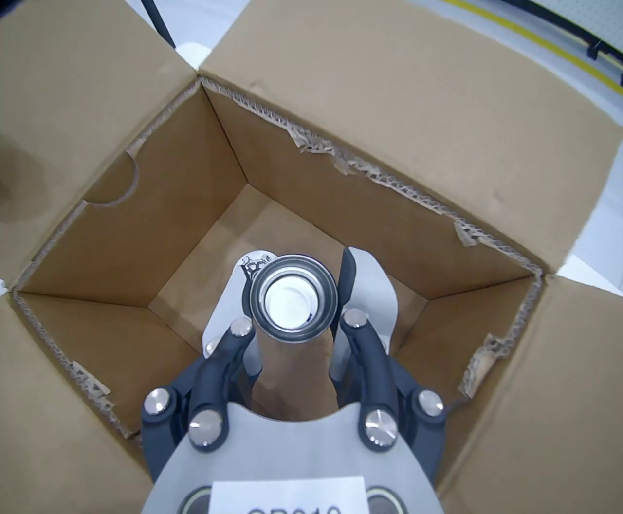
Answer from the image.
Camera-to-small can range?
10.4 centimeters
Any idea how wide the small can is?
3.9 centimeters
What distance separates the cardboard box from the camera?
16.1 centimeters
